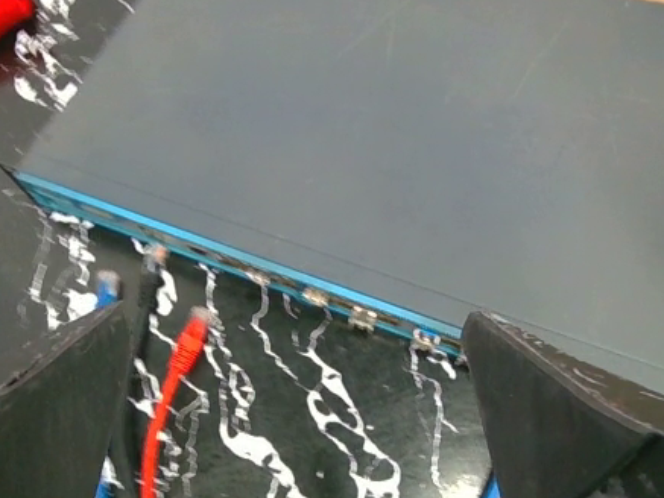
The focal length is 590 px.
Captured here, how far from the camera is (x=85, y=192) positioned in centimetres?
37.8

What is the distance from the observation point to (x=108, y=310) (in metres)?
0.133

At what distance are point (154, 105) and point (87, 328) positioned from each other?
319 millimetres

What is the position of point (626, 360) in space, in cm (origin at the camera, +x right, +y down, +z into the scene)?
(15.6, 5.9, 31.9)

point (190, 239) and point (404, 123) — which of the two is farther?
point (404, 123)

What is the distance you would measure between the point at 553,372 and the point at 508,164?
0.291m

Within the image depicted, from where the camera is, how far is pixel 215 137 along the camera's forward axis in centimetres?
39.2

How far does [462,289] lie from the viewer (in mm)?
340

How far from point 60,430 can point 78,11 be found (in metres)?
0.508

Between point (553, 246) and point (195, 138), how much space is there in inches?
9.28

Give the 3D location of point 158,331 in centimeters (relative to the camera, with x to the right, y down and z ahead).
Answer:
(-11.2, 5.4, 38.0)

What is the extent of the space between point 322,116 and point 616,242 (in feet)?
0.645

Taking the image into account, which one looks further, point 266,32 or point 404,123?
point 266,32

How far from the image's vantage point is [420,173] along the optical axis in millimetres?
374

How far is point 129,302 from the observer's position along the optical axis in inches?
15.33

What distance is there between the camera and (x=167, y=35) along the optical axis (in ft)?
1.422

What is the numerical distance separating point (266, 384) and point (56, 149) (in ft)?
0.697

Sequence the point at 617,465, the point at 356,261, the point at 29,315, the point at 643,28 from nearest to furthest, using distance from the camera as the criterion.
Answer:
the point at 617,465, the point at 356,261, the point at 29,315, the point at 643,28

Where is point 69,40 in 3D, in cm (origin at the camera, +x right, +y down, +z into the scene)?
(-22.7, -18.0, 49.8)

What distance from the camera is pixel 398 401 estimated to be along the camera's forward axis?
356mm

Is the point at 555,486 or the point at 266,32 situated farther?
the point at 266,32

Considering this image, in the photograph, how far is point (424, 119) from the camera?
39.2 cm

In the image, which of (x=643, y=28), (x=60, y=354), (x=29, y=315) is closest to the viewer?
(x=60, y=354)
